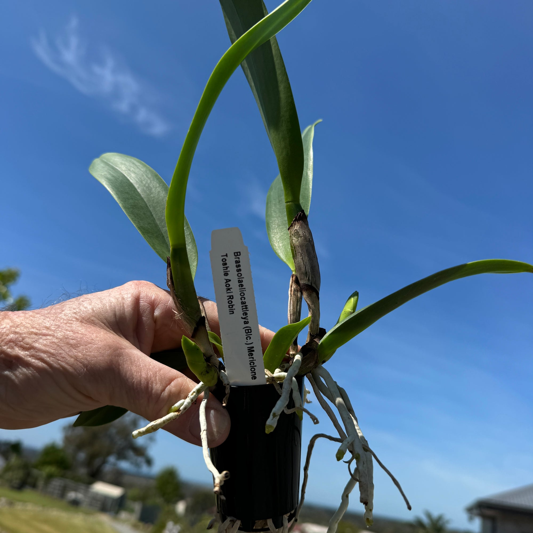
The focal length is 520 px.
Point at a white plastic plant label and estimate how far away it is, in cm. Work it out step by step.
Pixel: (236, 307)
Endpoints: (225, 228), (247, 384)
Apparent span = sqrt((247 - 225)^2 + (384 - 228)^2) = 158 px
Real span ≈ 7.8 cm
Distance from the camera = focal length * real span / apparent span = 520 * 7.8 / 158 = 25.7 cm
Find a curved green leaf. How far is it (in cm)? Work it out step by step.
Pixel: (278, 203)
Endpoints: (275, 253), (318, 120)
Apparent span = sqrt((318 - 275)^2 + (253 - 120)^2) = 140 px
Real span ≈ 9.4 cm
Distance from the camera = focal length * real span / apparent span = 520 * 9.4 / 140 = 34.9 cm
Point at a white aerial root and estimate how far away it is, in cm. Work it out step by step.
Pixel: (348, 445)
Endpoints: (319, 365), (371, 523)
Apparent span = sqrt((371 - 319)^2 + (523 - 365)^2) = 166 px
Real span ≈ 8.1 cm
Distance from the camera = focal length * real span / apparent span = 520 * 8.1 / 166 = 25.4 cm
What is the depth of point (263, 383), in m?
0.27
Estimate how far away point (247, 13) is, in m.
0.28
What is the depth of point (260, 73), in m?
0.29
